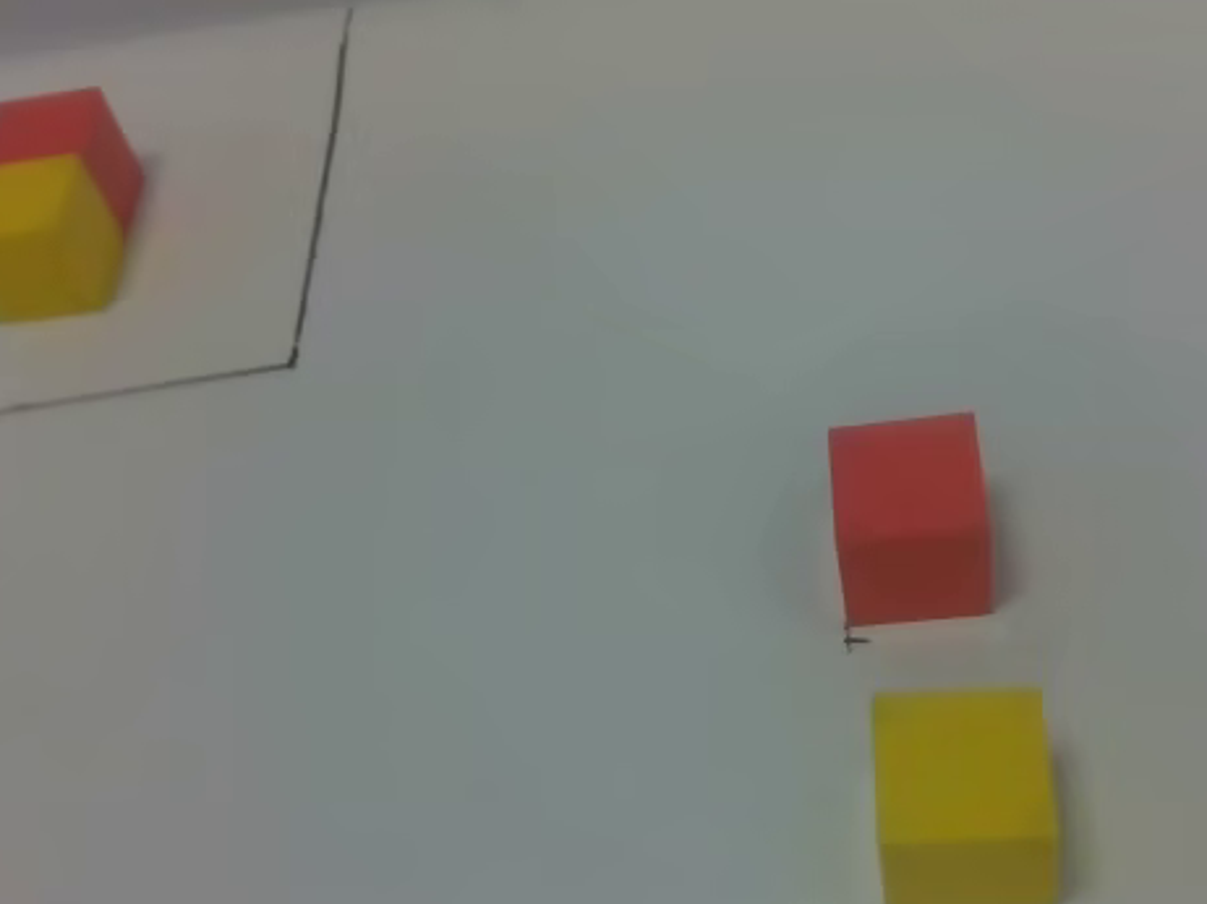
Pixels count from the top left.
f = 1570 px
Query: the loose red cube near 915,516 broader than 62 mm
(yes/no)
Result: No.
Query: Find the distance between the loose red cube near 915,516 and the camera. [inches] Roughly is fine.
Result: 16 in.
